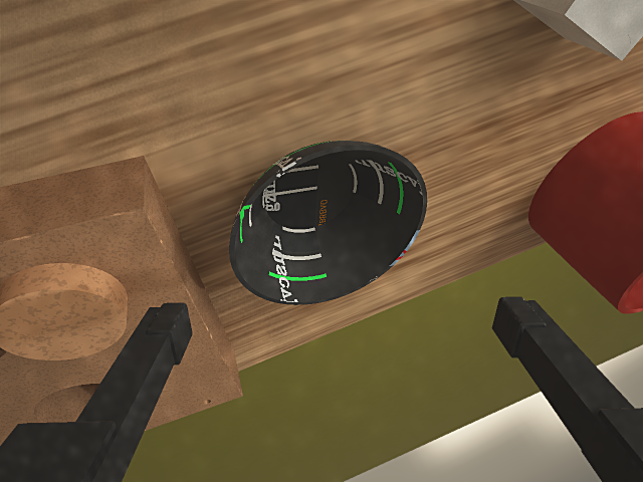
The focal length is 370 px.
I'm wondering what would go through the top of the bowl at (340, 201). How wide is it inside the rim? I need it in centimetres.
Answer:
~9.3 centimetres.
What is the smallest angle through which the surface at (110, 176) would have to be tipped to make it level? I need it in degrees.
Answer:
~90 degrees.
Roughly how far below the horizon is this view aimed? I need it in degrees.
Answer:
~42 degrees.
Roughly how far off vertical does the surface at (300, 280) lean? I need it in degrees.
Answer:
~27 degrees.
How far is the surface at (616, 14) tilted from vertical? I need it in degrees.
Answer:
~90 degrees.
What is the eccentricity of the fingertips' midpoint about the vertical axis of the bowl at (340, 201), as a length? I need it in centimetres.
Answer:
~2.2 centimetres.
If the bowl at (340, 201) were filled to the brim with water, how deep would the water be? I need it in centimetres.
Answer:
~3.6 centimetres.
